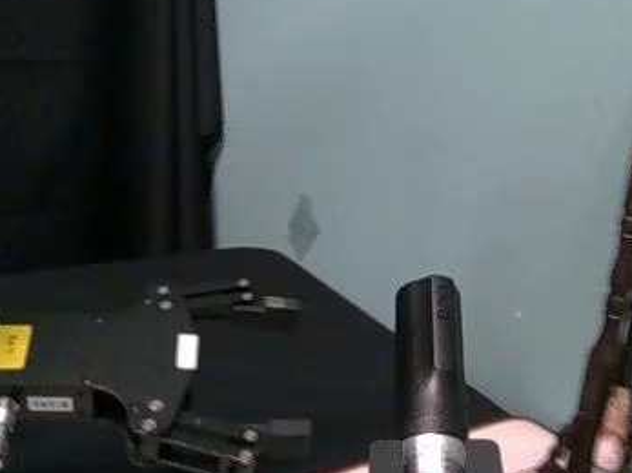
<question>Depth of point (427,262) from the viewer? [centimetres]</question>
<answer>approximately 61.5 cm</answer>
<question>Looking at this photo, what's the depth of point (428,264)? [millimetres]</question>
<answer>approximately 612 mm</answer>
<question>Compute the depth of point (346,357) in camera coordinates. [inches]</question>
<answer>approximately 23.9 in</answer>
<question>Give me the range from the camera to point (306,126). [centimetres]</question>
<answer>approximately 77.4 cm</answer>
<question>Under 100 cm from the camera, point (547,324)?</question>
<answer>yes</answer>
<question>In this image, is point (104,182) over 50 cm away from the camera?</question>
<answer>yes</answer>
